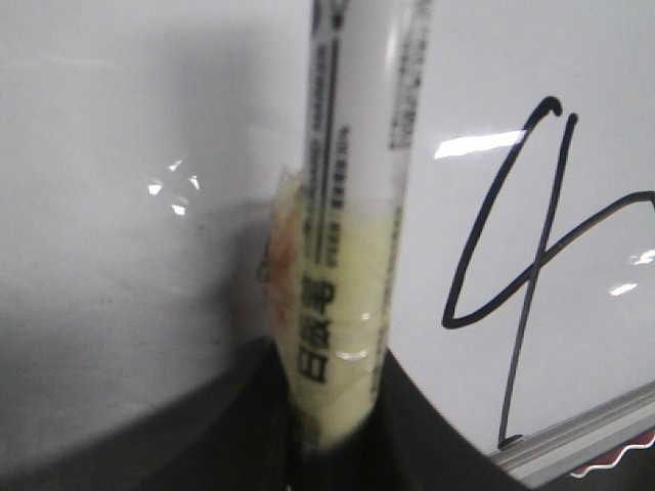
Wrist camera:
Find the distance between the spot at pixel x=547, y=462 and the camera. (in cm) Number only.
18
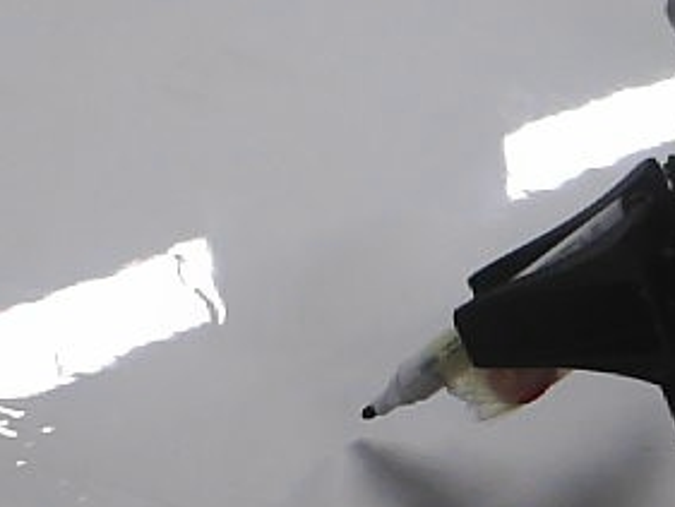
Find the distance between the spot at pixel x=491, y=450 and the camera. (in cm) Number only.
45
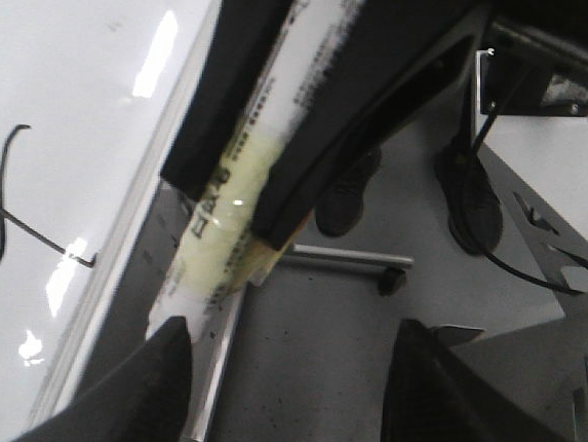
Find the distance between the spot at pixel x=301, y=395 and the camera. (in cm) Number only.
109
